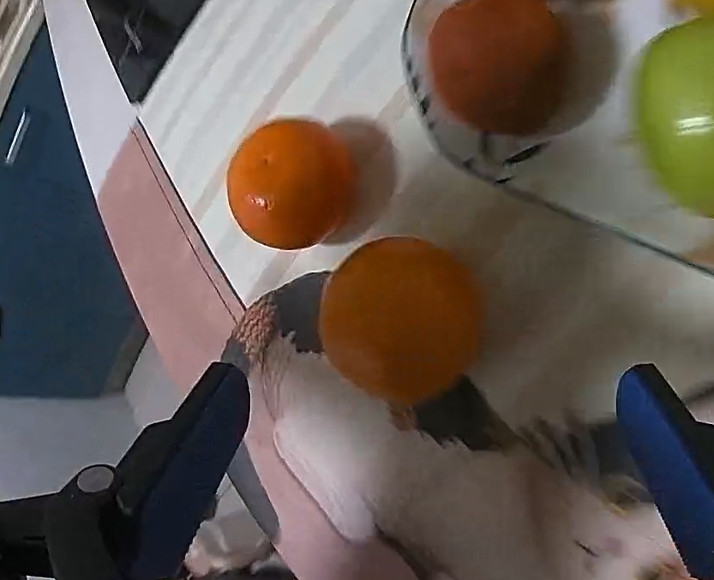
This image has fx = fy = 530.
Report the depth value at the point at <574, 506>. [mm] Roughly is fine.
Answer: Maybe 187 mm.
distance camera the printed cat at <547, 511>
[mm] Roughly is fine.
Answer: It's 194 mm away.
